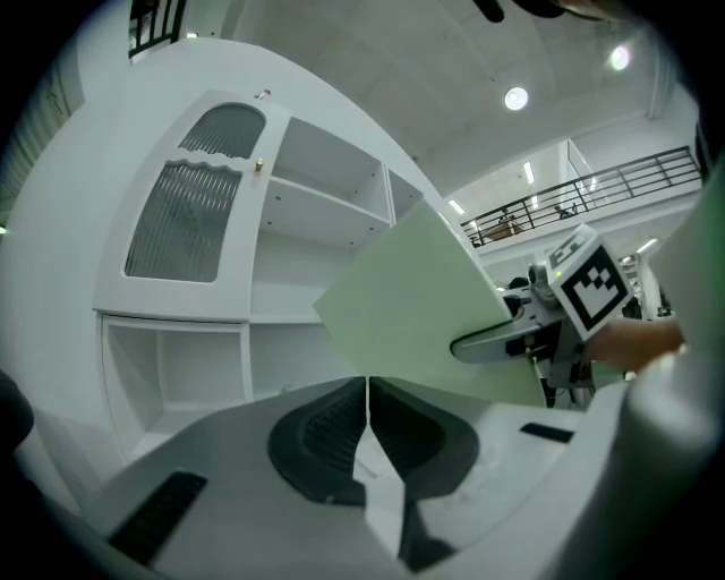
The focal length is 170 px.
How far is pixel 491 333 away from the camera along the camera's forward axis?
5.92 inches

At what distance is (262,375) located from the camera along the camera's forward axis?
0.431 m

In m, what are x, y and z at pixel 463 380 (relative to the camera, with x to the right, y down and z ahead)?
(0.122, 0.110, 0.177)

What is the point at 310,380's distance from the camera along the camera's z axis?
0.518 m

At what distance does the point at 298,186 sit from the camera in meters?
0.372

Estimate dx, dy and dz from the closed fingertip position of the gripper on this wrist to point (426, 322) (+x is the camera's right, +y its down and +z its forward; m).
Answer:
(0.065, -0.016, 0.080)

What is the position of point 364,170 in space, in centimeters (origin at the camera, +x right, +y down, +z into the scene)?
(0.1, -52.0, 65.2)

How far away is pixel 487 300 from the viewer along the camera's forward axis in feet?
0.519

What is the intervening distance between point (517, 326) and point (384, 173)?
2.321 ft

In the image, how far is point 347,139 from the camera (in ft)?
1.710

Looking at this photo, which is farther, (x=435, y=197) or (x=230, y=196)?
(x=435, y=197)

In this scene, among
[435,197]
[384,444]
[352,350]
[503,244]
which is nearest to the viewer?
[384,444]

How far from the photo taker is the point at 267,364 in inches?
17.72

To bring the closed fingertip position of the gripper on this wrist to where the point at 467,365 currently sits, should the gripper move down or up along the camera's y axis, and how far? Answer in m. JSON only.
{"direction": "down", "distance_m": 0.035}

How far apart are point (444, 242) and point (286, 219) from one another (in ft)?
1.603

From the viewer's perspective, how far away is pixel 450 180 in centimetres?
393.2

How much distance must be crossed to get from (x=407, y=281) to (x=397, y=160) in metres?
1.549

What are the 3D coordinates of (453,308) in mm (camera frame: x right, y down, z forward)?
(99, 20, 175)

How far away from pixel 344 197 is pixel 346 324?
733mm

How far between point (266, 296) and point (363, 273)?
1.373ft

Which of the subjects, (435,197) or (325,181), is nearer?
(325,181)

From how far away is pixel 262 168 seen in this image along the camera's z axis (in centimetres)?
30.6

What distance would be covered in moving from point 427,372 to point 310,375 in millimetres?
454

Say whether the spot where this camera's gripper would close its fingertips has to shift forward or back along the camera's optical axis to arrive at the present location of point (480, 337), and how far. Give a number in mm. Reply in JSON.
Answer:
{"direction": "forward", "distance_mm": 46}

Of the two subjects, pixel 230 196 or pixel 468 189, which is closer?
pixel 230 196

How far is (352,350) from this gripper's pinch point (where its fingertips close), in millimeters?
141

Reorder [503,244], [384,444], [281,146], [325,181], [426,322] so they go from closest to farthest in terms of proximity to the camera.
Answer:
[384,444], [426,322], [281,146], [325,181], [503,244]
